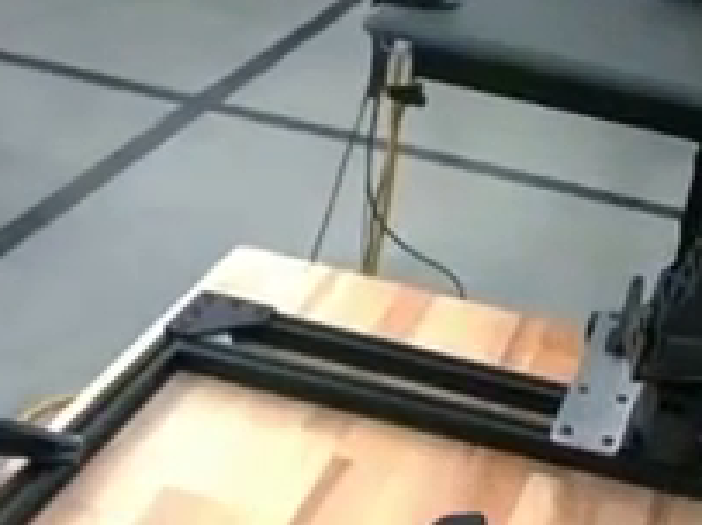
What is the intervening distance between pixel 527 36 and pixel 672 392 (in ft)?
1.851

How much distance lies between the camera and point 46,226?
2.849 m

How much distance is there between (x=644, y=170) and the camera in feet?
10.362

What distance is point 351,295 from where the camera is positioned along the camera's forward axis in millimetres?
959

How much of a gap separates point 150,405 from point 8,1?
3.473m

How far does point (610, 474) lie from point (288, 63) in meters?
3.119

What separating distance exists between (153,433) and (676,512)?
0.362 metres

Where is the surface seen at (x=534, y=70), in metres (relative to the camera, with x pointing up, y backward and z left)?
(0.199, -1.172, -0.191)

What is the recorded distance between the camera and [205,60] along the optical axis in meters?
3.755

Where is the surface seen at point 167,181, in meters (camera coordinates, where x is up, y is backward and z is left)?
(0.197, -3.062, 0.435)

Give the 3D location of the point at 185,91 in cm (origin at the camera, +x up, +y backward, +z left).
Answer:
(48.7, -352.9, 44.8)

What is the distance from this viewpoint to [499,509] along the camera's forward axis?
0.746 m

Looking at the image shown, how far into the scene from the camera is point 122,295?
2.600m

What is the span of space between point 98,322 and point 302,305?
1.629 meters

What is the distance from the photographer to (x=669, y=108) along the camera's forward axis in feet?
3.678

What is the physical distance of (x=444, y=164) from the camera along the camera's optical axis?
3.133 metres

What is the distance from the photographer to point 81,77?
3.595 m

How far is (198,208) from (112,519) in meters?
2.235
